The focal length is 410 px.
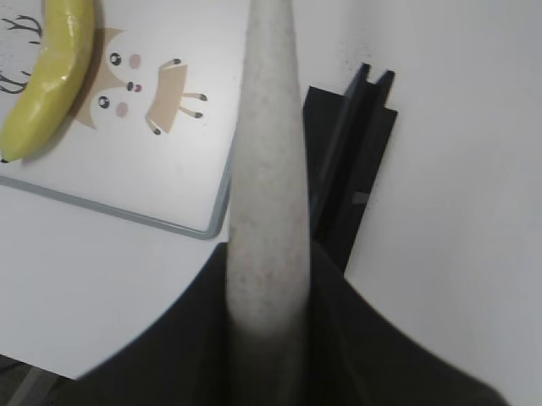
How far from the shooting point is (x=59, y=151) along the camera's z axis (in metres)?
0.37

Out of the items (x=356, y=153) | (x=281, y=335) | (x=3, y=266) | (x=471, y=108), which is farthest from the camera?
(x=3, y=266)

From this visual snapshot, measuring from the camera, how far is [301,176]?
0.09m

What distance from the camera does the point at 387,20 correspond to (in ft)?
1.15

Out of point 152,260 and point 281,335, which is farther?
point 152,260

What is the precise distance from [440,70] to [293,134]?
0.992 ft

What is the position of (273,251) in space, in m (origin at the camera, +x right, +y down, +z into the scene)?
(0.000, 0.013, 0.086)

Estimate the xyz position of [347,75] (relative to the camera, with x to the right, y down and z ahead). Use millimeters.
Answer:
(64, -95, 354)

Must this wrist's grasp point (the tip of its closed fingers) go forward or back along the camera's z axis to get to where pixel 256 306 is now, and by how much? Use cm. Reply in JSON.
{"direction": "back", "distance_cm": 3.6}

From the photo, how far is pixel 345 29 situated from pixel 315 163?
0.380 feet

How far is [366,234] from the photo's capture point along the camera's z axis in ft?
1.18

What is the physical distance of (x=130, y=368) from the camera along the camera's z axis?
6.4 centimetres

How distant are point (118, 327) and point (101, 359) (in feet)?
0.12

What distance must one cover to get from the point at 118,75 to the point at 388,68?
23.2 centimetres

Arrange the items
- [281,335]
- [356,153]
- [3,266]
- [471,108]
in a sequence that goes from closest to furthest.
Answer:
[281,335]
[356,153]
[471,108]
[3,266]

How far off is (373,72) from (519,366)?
28.1cm

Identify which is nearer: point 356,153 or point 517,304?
point 356,153

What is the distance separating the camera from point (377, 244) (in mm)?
360

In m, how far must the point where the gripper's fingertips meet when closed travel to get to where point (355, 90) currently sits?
0.15

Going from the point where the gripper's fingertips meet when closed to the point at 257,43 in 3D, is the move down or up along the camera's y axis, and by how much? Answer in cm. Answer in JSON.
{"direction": "up", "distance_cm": 5.8}

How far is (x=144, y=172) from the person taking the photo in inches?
14.44

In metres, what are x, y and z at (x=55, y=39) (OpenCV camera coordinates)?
(-0.174, -0.119, 0.336)

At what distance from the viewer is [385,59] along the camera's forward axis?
0.35 metres

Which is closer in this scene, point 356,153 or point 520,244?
point 356,153

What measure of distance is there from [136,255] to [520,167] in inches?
13.32

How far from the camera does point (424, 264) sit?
14.10 inches

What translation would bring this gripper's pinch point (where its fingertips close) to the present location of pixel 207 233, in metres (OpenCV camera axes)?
(-0.056, 0.015, 0.244)
